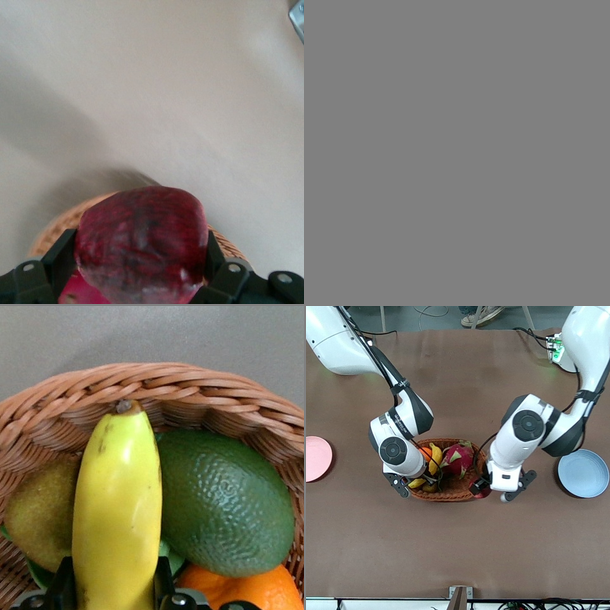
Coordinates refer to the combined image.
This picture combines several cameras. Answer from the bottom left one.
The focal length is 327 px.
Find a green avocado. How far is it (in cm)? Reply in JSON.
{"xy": [227, 505], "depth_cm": 14.2}
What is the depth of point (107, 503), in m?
0.123
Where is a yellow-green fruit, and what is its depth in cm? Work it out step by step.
Location: (43, 513)
Endpoints: (33, 562), (43, 465)
Span in pixels = √((43 - 33)² + (562 - 465)²) = 98 px
Real span ≈ 5.0 cm
Depth = focal length · real span / span in pixels = 327 · 5.0 / 98 = 16.7 cm
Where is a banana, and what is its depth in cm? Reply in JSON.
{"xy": [116, 530], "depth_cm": 12.4}
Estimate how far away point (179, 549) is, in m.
0.162
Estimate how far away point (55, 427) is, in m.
0.150
